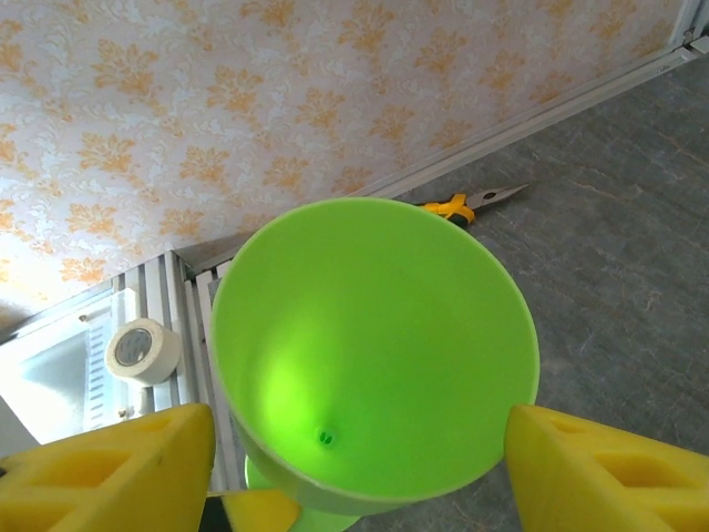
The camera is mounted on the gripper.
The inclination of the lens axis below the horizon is 57°.
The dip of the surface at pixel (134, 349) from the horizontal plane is 7°.
